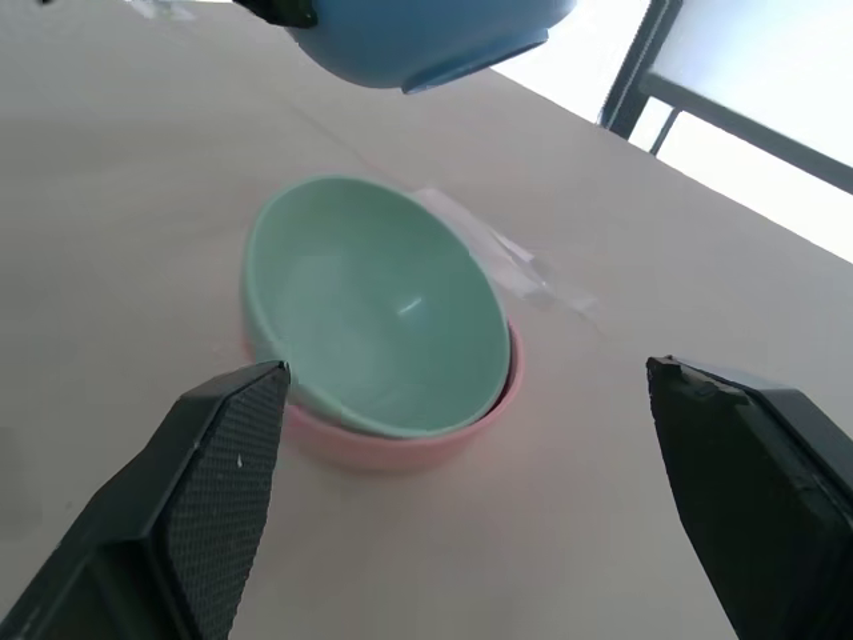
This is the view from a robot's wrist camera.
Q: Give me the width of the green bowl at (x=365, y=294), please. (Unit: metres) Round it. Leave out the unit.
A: 0.13
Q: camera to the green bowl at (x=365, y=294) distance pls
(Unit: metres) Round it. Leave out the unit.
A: 0.29
